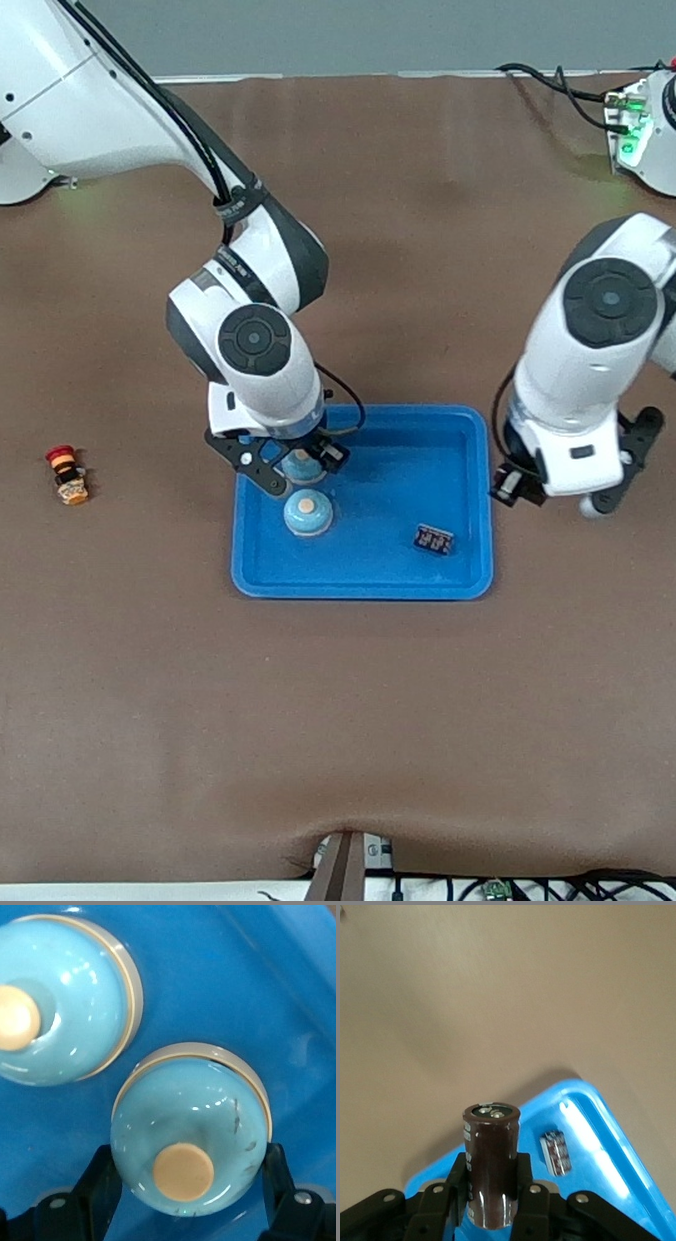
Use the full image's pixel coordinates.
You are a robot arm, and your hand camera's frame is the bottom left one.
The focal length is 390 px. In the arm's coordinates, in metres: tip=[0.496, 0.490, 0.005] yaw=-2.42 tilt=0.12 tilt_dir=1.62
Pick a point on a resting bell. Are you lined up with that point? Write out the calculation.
Resting bell: pixel (43, 1015)
Going straight down, the gripper lands at: (189, 1161)
Gap right in the picture ~ -0.046 m
Gap up in the picture ~ 0.067 m
Picture right, in the arm's axes = (cos(yaw), sin(yaw)) = (cos(-2.42), sin(-2.42)) = (-0.751, -0.661)
Picture up, in the arm's axes = (-sin(yaw), cos(yaw)) = (0.661, -0.751)
Move = gap right * picture right + gap up * picture up = -0.046 * (-0.751, -0.661) + 0.067 * (0.661, -0.751) = (0.079, -0.020) m
Target = tip + move = (0.496, 0.490) + (0.079, -0.020) = (0.575, 0.470) m
Length of the move = sqrt(0.079**2 + (-0.020)**2) = 0.081 m
Lined up (within 0.02 m)? 0.081 >= 0.02, so no
